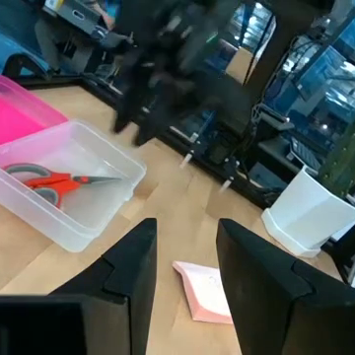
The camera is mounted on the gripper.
(1) Compute the lateral displacement of the red-handled scissors at (x=52, y=185) from the center of the fingertips. Report lengths in centimetres.
Solution: Left by 13.3 cm.
(2) How far away from the viewer does the red-handled scissors at (x=52, y=185) sit? Report lengths in centimetres.
Solution: Around 37.1 cm.
